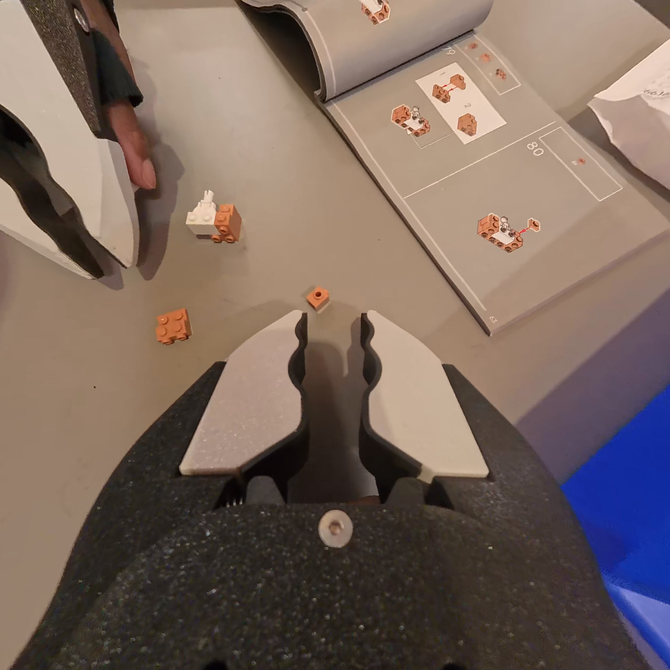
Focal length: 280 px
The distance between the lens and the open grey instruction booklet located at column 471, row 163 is 6.9 inches.
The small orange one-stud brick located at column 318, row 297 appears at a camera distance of 5.9 inches.
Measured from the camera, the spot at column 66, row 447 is 5.7 inches away.
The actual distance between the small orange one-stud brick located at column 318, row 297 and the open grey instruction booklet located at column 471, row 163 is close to 5.2 inches.
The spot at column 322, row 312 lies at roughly 6.2 inches from the camera.
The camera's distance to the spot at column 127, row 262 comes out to 5.6 inches.
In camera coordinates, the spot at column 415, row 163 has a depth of 7.0 inches.
